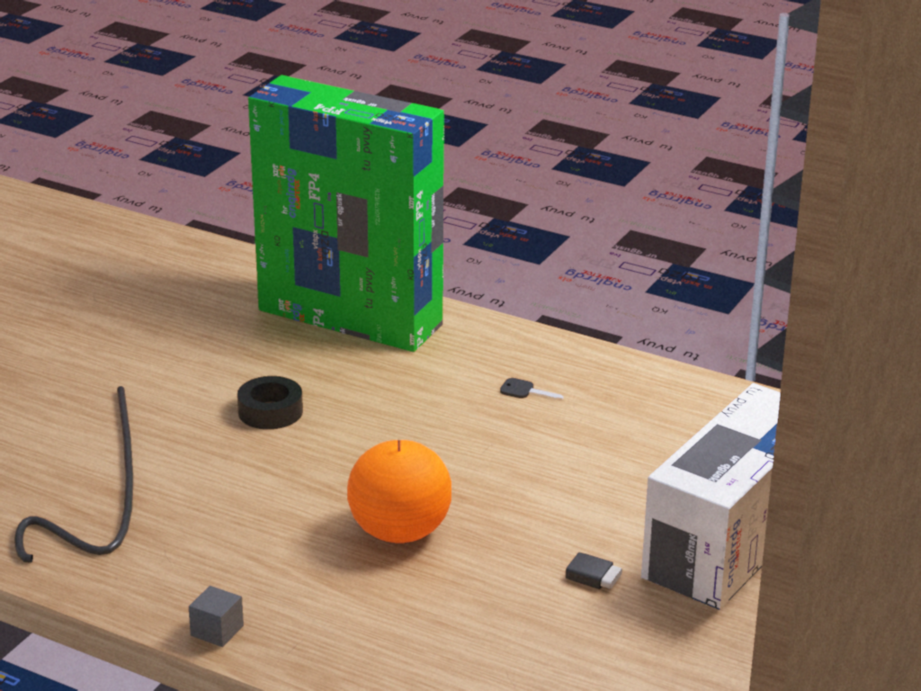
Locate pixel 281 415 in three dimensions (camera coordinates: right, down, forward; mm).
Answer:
(-147, 57, 1653)

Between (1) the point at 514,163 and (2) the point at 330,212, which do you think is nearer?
(2) the point at 330,212

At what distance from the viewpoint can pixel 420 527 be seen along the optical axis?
4.902 ft

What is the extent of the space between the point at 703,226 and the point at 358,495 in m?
2.434

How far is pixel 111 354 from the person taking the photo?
5.769 ft

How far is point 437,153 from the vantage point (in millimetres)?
1710

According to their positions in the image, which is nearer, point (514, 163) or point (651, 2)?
point (514, 163)

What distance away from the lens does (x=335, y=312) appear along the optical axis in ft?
5.858

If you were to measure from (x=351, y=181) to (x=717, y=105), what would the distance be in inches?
107.19

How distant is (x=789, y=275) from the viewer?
3.065 m

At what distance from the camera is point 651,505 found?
145.2 centimetres

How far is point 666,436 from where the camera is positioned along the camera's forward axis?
5.424ft

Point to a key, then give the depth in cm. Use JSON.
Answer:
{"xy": [523, 390], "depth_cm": 170.8}

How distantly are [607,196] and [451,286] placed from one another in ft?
1.563

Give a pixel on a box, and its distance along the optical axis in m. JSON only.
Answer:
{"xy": [713, 503], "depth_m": 1.417}

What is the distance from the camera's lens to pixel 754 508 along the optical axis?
145.1 centimetres

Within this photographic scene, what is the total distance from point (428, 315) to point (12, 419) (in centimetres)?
36.9

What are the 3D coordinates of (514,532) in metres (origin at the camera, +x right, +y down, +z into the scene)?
(0.041, 0.142, 1.538)
